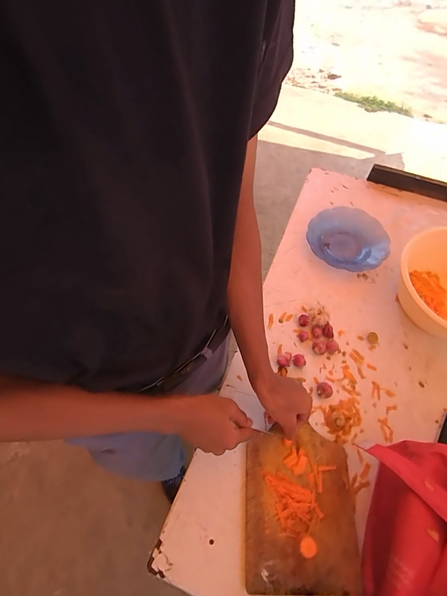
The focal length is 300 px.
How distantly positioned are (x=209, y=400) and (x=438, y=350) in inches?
19.08

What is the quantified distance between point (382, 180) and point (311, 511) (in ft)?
2.661

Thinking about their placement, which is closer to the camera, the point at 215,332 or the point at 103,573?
the point at 215,332

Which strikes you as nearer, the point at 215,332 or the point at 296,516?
the point at 215,332

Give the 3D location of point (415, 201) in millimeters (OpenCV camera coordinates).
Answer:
(503, -252, 782)

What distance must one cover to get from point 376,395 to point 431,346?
0.524 ft

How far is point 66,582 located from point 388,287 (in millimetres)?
1347

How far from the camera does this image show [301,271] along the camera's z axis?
69.1cm

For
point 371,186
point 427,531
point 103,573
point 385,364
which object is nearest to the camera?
point 427,531

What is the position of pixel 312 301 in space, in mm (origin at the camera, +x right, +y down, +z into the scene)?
(195, 7, 651)

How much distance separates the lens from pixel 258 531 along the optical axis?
44.6 centimetres

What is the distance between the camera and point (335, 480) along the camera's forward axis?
480 mm

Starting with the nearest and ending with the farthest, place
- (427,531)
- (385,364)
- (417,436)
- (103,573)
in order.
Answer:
(427,531)
(417,436)
(385,364)
(103,573)

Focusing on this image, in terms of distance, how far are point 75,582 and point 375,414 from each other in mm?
1140

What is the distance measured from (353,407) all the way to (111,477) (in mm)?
1003

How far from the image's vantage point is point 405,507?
1.255 feet

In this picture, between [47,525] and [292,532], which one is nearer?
[292,532]

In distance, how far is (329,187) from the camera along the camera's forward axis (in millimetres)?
823

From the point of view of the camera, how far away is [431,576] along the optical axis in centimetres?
33.4

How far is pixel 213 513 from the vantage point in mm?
466

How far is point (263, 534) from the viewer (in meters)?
0.443

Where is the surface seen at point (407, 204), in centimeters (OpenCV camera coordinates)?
(47.8, -24.3, 77.5)

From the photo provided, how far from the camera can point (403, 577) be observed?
1.089 ft
